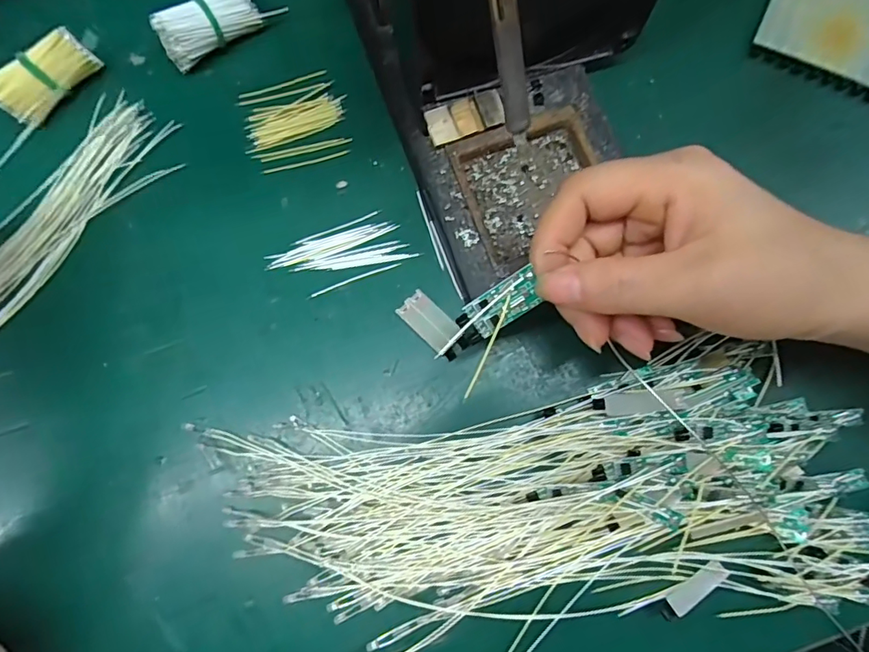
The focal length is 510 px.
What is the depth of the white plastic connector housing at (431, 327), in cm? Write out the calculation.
Opposite edges: (407, 298), (451, 346)
Physical size ≈ 3.2 cm
Size in the image = sqrt((451 - 407)^2 + (346 - 298)^2) = 65 px
Distance from the camera = focal length * physical size / size in the image = 510 * 3.2 / 65 = 25.1 cm
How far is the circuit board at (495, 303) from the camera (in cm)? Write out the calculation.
Opposite edges: (464, 324), (535, 277)
Physical size ≈ 3.4 cm
Size in the image = sqrt((535 - 464)^2 + (324 - 277)^2) = 85 px
Distance from the camera = focal length * physical size / size in the image = 510 * 3.4 / 85 = 20.4 cm
